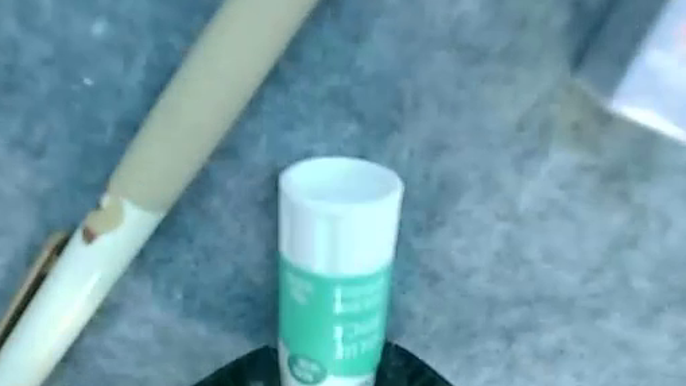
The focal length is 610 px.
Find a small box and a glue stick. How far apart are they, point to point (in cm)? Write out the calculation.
Small box: pixel (663, 61), depth ≈ 8.1 cm
Glue stick: pixel (340, 203), depth ≈ 9.0 cm
Gap across the image ≈ 4.6 cm
Depth gap = 9.0 - 8.1 = 0.9 cm
Distance = √(gap across the image² + depth gap²) = √(4.6² + 0.9²) = 4.7 cm
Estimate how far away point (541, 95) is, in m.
0.099
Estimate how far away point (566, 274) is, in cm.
11.5
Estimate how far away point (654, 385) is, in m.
0.128
